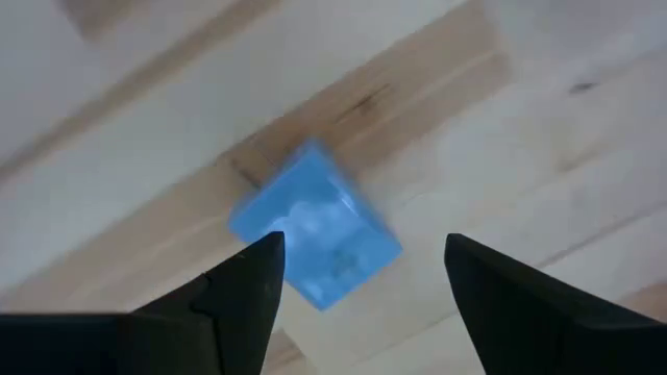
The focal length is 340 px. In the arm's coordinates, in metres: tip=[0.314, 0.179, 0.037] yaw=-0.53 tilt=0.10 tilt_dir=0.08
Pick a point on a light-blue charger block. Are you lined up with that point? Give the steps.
Light-blue charger block: pixel (341, 244)
Spot straight below the gripper: (356, 221)
Offset right in the picture ≈ -0.005 m
Offset up in the picture ≈ -0.009 m
Picture right, in the arm's axes = (cos(yaw), sin(yaw)) = (cos(-0.53), sin(-0.53)) = (0.863, -0.506)
Picture up, in the arm's axes = (-sin(yaw), cos(yaw)) = (0.506, 0.863)
Move = offset right * picture right + offset up * picture up = -0.005 * (0.863, -0.506) + (-0.009) * (0.506, 0.863) = (-0.009, -0.005) m
New position = tip + move = (0.314, 0.179) + (-0.009, -0.005) = (0.305, 0.174) m
Length of the move = sqrt((-0.009)^2 + (-0.005)^2) = 0.010 m
Lined up (within 0.02 m)? 0.010 < 0.02, so yes
